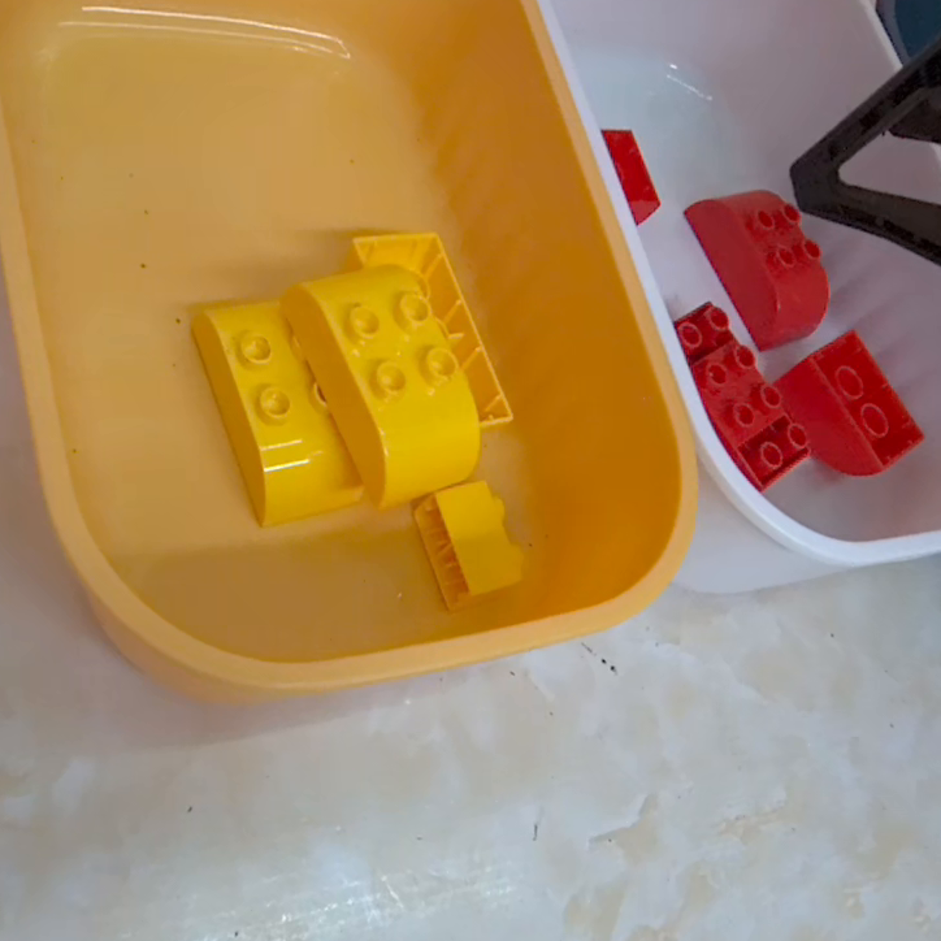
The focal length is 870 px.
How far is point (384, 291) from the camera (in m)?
0.24
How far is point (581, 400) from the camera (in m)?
0.26
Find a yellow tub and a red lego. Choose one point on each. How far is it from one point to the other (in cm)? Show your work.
Yellow tub: at (259, 53), depth ≈ 30.4 cm
Red lego: at (762, 254), depth ≈ 33.9 cm
Gap in the image plane ≈ 19.8 cm
Depth gap = 33.9 − 30.4 = 3.5 cm
Distance = √(gap in the image plane² + depth gap²) = √(19.8² + 3.5²) = 20.1 cm
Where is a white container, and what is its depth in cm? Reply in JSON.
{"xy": [719, 38], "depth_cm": 36.7}
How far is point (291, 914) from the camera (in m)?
0.23
